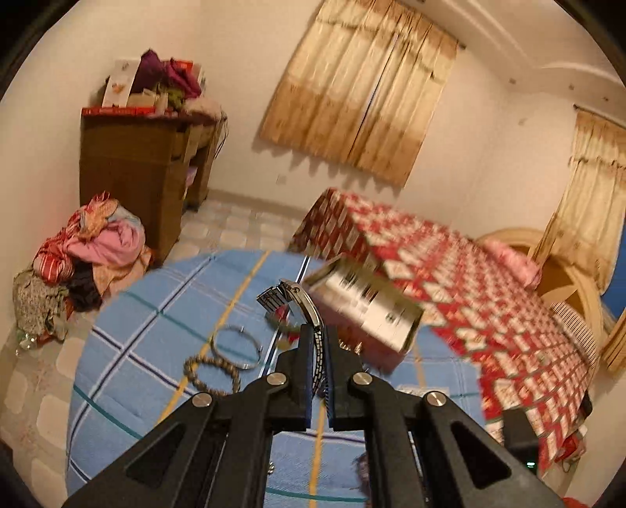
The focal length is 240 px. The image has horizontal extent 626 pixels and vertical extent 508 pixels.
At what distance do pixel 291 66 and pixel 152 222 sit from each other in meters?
1.651

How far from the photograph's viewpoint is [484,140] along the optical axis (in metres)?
2.024

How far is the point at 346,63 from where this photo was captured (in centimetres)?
149.7

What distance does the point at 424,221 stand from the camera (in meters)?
1.592

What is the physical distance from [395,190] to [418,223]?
107.1cm

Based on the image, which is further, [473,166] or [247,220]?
[473,166]

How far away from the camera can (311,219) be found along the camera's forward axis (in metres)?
1.534

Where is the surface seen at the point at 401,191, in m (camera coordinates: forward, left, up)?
(2.347, -0.912, 0.825)

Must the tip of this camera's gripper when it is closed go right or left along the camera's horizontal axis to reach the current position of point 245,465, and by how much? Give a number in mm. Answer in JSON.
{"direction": "left", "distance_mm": 17}

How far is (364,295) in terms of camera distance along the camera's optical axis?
0.463 metres

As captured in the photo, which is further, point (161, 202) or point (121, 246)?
point (161, 202)

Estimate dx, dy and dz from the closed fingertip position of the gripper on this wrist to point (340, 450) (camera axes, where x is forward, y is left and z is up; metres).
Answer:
(0.079, -0.028, -0.165)

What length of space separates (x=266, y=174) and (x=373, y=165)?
39.72 inches

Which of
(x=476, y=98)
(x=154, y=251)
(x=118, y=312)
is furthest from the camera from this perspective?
(x=476, y=98)

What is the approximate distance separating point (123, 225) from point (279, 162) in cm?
153.0

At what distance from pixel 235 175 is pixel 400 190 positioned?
1661 mm

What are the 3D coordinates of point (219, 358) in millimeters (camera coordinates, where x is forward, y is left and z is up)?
(260, 116, -107)

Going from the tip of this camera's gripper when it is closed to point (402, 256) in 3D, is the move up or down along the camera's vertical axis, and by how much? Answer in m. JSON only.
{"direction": "up", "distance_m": 0.078}

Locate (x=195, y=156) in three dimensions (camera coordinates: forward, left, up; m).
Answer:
(1.493, 0.895, 0.840)

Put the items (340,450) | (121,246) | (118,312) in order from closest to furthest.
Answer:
1. (340,450)
2. (118,312)
3. (121,246)

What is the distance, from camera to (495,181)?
2.077 m

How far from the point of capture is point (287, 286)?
0.136 meters

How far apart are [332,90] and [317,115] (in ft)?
0.916

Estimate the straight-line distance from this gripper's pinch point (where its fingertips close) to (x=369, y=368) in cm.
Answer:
24.1

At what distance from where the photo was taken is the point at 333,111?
175.5 cm

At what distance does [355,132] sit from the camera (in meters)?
1.883

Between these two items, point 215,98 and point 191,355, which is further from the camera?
point 215,98
